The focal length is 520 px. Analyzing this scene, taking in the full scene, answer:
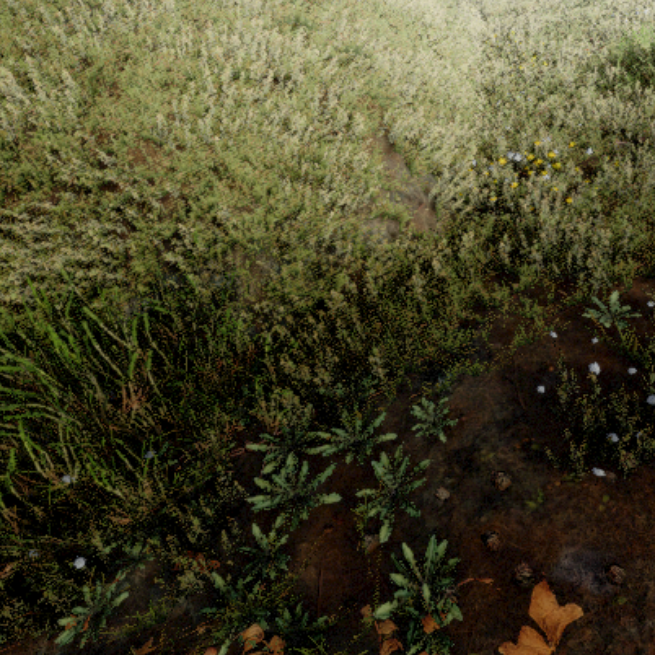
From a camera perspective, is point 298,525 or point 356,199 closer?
point 298,525

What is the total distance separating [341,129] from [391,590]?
2.50 m

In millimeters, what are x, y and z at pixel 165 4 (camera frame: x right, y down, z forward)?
(-969, -1994, 3437)

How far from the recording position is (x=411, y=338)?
239 cm

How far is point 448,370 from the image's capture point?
7.01 feet

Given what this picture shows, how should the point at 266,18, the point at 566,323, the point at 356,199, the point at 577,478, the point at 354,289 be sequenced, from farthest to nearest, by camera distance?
the point at 266,18, the point at 356,199, the point at 354,289, the point at 566,323, the point at 577,478

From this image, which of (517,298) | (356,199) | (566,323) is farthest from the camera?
(356,199)

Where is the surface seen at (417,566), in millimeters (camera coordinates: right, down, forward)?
(300, 776, 1651)

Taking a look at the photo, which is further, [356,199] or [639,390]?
[356,199]

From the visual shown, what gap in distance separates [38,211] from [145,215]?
0.54 meters

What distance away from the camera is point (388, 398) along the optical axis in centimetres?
227

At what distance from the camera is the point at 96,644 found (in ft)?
6.03

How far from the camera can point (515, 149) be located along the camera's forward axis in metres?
3.69

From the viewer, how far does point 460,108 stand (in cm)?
419

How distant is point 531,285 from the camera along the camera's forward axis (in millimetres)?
2570

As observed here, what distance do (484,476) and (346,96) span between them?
256 centimetres

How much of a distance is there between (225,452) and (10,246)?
1.58 metres

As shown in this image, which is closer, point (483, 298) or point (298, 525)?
point (298, 525)

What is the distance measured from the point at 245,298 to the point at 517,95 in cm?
319

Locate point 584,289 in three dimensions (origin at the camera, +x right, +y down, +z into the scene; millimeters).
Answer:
(1229, -183, 2345)

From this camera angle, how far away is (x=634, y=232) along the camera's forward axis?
244cm

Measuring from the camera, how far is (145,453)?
7.90ft

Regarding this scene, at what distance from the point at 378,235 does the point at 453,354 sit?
2.69 ft
